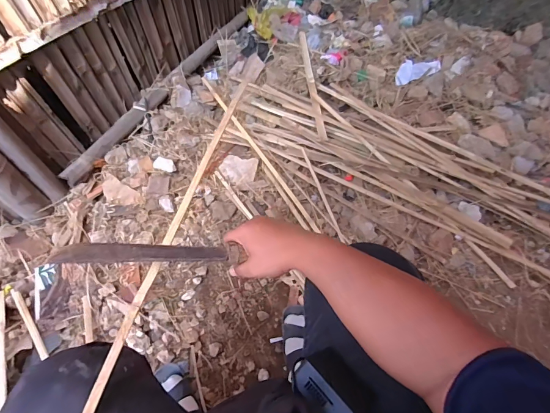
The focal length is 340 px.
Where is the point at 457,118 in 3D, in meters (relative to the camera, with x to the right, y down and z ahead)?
(0.606, -0.294, 1.138)

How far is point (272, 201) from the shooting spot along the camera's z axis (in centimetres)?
100.1

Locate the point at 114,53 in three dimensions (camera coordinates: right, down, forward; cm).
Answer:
(-44.6, -42.5, 95.1)

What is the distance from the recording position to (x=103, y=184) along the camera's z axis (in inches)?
36.30

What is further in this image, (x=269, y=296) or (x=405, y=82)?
(x=405, y=82)

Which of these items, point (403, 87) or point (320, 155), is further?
point (403, 87)

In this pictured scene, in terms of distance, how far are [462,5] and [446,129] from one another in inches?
26.07

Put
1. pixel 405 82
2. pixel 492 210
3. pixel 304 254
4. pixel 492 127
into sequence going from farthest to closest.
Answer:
pixel 405 82
pixel 492 127
pixel 492 210
pixel 304 254

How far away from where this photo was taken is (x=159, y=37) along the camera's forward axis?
1065 millimetres

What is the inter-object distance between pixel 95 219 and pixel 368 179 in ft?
2.465

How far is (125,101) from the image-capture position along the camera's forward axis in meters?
1.041

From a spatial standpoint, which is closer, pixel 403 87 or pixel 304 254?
pixel 304 254

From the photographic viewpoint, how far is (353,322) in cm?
40.6

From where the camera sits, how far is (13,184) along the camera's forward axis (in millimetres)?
803

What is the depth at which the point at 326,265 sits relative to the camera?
422 millimetres

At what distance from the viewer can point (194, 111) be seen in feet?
3.696

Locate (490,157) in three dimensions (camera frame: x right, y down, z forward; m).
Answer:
(0.645, -0.147, 1.026)

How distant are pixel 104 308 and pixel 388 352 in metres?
0.695

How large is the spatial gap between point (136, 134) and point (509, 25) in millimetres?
1482

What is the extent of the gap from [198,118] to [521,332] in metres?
1.076

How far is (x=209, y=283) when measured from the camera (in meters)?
0.885

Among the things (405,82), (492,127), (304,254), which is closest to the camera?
(304,254)

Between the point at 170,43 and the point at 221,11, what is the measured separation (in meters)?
0.306
